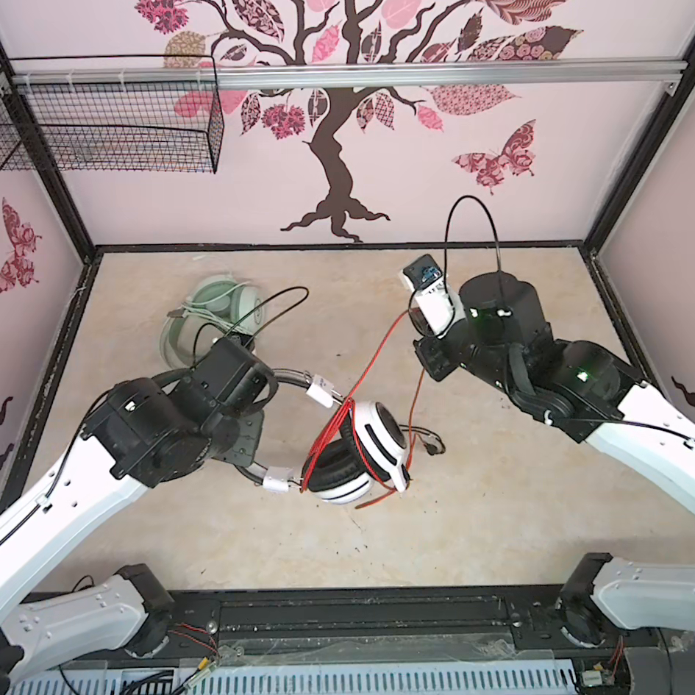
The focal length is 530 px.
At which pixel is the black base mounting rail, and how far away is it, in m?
(267, 626), 0.769 m
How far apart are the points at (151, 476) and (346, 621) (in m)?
0.48
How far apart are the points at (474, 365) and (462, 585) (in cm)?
43.6
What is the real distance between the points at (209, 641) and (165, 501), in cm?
22.5
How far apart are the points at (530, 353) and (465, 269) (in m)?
0.71
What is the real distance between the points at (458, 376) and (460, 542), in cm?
29.9
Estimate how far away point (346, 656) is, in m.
0.74
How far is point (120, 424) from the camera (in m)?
0.45
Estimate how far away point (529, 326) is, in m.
0.50
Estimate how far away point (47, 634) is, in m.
0.51
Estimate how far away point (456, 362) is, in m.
0.60
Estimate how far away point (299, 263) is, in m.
1.23
